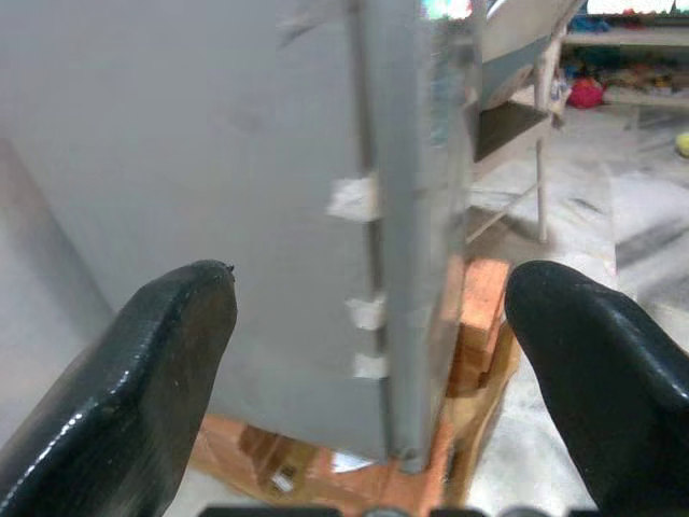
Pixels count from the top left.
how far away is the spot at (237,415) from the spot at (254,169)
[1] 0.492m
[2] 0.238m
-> 1
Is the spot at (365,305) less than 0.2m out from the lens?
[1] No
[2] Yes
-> 1
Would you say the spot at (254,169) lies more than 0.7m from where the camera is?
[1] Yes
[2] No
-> 2
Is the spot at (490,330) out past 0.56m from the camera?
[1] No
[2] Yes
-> 2
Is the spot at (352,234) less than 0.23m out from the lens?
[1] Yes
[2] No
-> 2
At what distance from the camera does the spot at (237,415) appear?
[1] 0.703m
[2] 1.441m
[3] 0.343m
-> 1
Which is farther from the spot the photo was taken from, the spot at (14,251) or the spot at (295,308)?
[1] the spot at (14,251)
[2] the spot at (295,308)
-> 1
